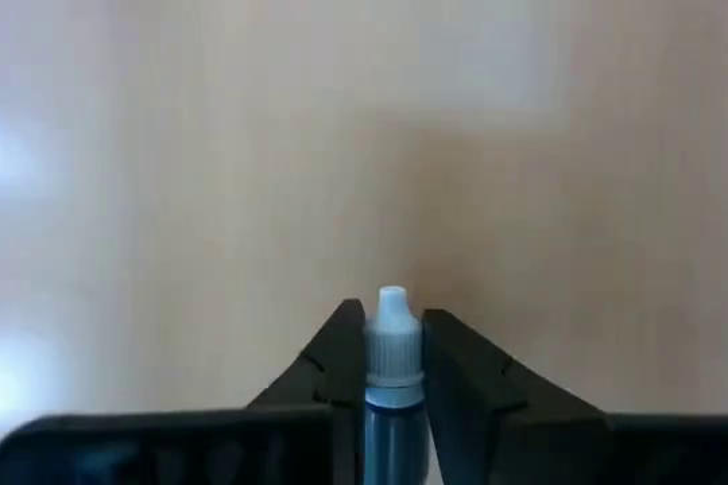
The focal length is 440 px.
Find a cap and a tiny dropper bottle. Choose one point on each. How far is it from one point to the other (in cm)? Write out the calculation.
Cap: at (392, 395), depth ~ 8.6 cm
Tiny dropper bottle: at (392, 353), depth ~ 8.6 cm
Difference in the image plane ~ 0.8 cm
Depth difference = 8.6 - 8.6 = 0.0 cm
Straight-line distance = sqrt(difference in the image plane**2 + depth difference**2) = sqrt(0.8**2 + 0.0**2) = 0.8 cm
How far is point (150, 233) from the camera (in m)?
0.12
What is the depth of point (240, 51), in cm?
11.5
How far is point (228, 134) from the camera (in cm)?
11.8
